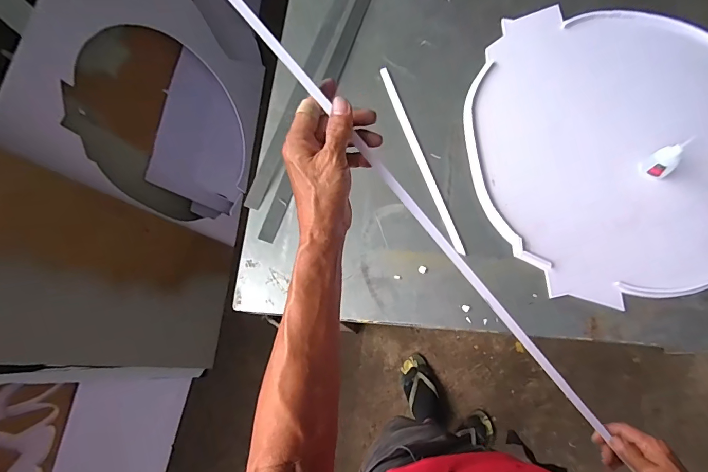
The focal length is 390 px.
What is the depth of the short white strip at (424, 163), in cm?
69.8
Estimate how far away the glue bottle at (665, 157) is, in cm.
63.4
